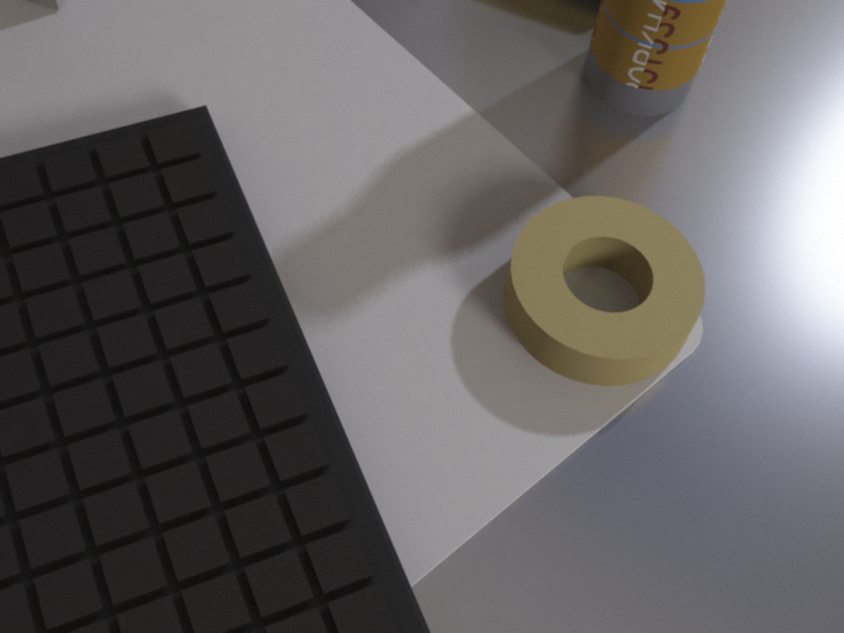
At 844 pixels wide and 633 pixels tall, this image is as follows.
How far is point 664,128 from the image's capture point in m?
0.461

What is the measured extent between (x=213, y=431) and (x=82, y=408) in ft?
0.137

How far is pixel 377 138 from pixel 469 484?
14.9 centimetres

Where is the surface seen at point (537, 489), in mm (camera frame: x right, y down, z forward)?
(38, 57, 373)

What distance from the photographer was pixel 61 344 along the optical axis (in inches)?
14.41

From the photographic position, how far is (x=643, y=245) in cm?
40.2

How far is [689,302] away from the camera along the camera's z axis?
390 mm

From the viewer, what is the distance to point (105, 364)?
14.44 inches

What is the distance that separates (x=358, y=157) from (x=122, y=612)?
0.197m

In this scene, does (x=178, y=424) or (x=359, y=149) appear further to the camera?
(x=359, y=149)

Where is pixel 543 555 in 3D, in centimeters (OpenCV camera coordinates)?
(3.9, 7.7, 36.1)

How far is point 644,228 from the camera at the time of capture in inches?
15.99

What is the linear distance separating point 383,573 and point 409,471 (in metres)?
0.043

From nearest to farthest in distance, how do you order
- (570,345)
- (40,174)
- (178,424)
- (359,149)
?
1. (178,424)
2. (570,345)
3. (40,174)
4. (359,149)

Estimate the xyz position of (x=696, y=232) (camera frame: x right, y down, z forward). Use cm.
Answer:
(10.6, -3.3, 43.4)

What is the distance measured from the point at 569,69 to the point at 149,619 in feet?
0.923

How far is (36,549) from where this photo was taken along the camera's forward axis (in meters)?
0.330

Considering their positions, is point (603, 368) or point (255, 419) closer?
point (255, 419)

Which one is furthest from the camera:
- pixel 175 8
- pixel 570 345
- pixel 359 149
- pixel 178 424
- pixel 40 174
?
pixel 175 8

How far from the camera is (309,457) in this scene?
352mm

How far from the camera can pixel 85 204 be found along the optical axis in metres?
0.396

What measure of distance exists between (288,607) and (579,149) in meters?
0.221
